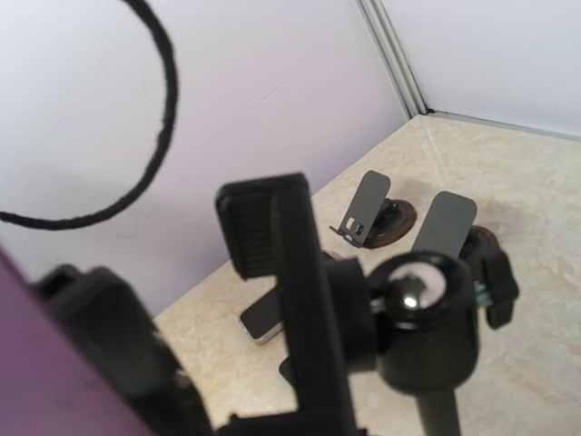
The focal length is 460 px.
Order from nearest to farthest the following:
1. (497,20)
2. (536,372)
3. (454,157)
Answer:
1. (536,372)
2. (497,20)
3. (454,157)

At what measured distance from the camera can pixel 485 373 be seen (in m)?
0.38

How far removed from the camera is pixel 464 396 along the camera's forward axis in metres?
0.37

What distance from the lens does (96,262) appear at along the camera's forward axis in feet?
2.34

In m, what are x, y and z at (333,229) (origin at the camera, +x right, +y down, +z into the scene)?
(0.066, 0.015, 0.640)

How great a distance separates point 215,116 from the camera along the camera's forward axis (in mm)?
730

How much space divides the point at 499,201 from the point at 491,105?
9.54 inches

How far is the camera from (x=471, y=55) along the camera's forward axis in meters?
0.67

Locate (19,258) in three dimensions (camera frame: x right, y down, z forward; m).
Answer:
(-0.413, 0.062, 0.657)

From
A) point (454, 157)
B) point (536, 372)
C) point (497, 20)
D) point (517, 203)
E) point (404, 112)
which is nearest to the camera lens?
point (536, 372)

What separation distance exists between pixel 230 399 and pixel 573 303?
1.222ft

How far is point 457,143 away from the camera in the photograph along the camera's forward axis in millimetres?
692

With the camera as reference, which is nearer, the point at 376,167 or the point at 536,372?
the point at 536,372

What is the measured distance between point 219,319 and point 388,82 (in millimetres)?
536

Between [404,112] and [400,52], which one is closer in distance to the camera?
[400,52]

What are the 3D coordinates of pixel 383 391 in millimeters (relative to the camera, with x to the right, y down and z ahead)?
(92, 163, 418)

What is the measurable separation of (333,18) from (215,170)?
33.5 centimetres

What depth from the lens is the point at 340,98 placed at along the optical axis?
32.16 inches

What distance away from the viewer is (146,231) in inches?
28.96

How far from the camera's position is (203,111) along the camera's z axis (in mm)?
720

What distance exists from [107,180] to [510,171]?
0.58 meters

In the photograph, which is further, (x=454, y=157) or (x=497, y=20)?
(x=454, y=157)

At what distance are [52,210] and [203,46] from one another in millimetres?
343
